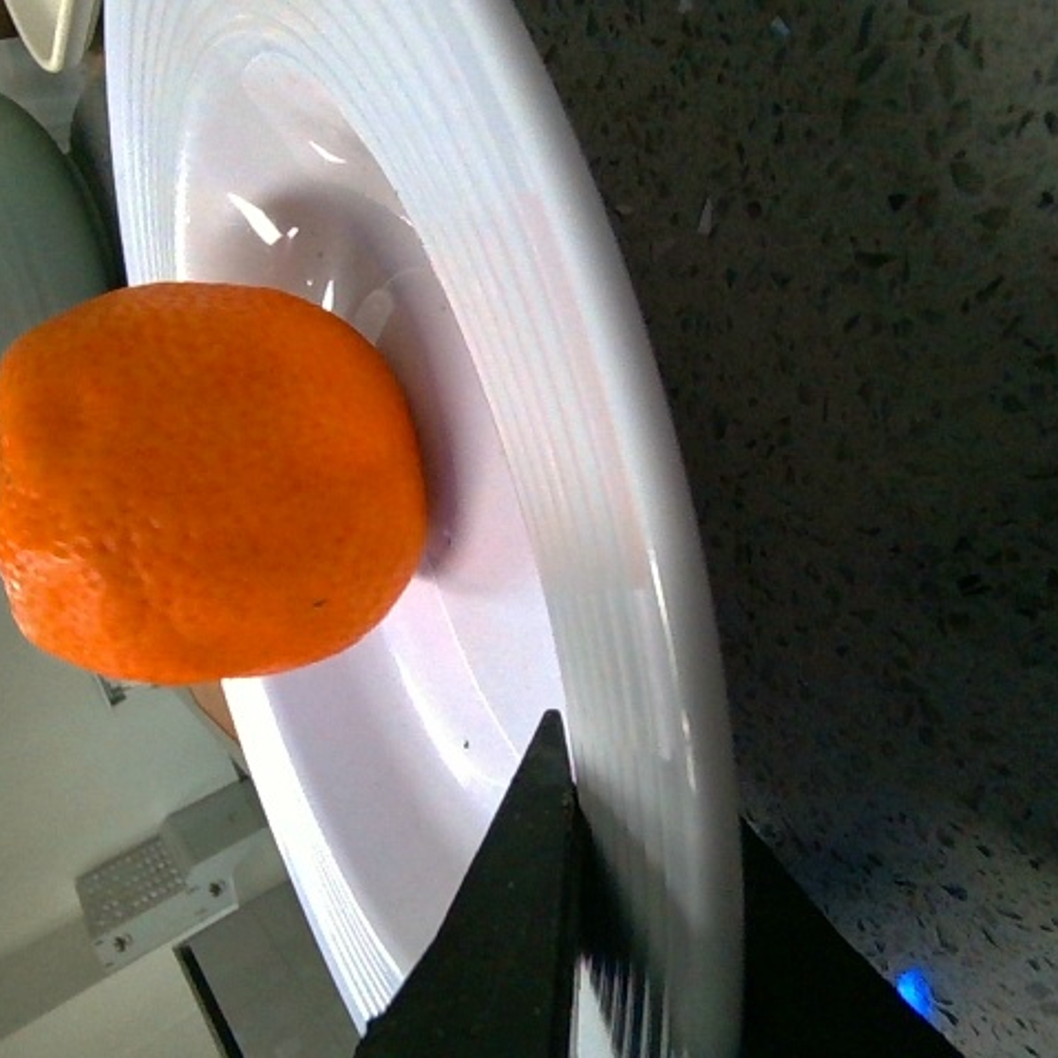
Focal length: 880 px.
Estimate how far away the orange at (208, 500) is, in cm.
13.6
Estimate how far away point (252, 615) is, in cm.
13.1
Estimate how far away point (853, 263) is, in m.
0.09
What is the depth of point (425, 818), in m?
0.19
